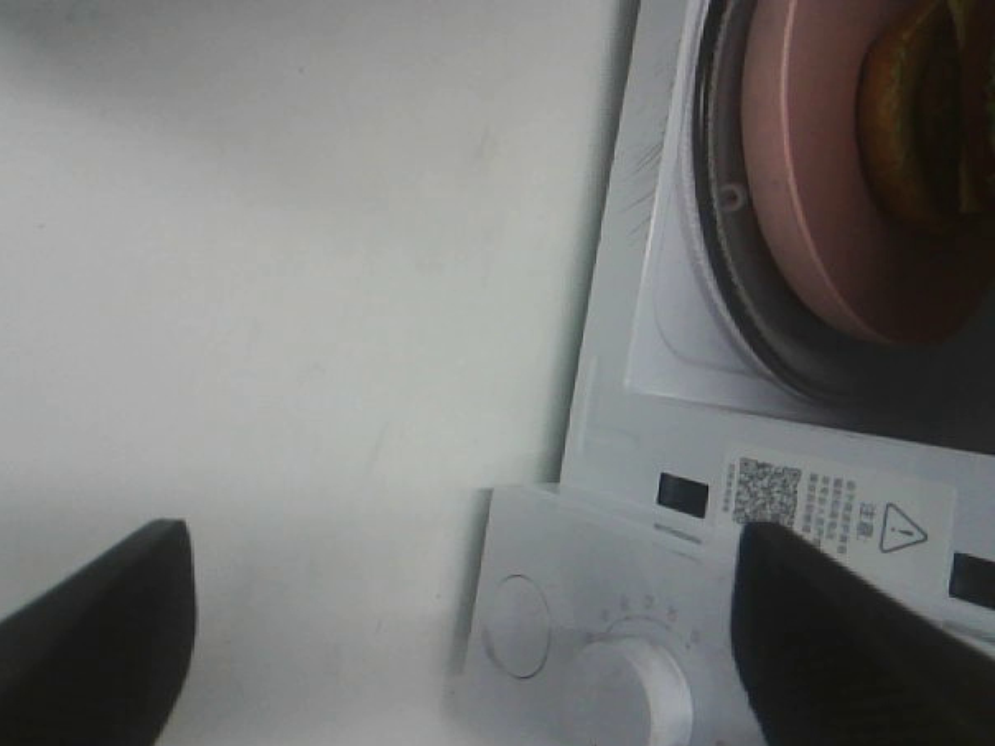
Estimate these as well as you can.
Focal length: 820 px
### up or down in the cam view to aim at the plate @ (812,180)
up

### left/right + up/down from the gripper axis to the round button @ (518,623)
2.2 centimeters to the right and 12.9 centimeters down

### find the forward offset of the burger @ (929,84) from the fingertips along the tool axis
about 27.8 centimeters

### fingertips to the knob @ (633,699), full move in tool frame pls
4.9 centimeters to the right, 10.3 centimeters down and 8.6 centimeters forward

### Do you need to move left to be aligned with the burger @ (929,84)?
no

